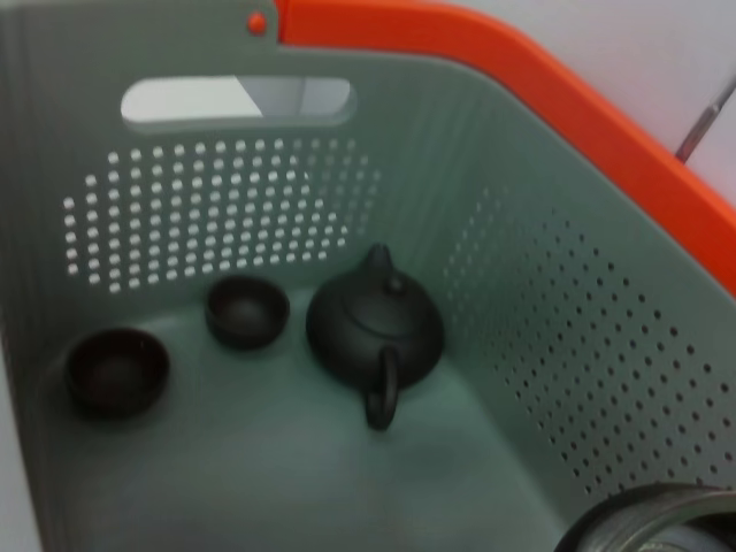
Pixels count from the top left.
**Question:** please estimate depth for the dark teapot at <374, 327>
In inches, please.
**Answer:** 15.8 in

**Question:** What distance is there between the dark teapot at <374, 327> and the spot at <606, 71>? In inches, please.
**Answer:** 7.6 in

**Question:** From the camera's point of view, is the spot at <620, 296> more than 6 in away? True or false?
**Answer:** true

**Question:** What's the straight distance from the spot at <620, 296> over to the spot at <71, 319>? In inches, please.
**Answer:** 11.2 in

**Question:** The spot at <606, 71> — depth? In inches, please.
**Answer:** 15.3 in

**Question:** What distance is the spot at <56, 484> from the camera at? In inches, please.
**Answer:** 13.2 in

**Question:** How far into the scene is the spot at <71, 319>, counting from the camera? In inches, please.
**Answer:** 14.9 in

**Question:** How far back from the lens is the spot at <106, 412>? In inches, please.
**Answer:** 14.2 in

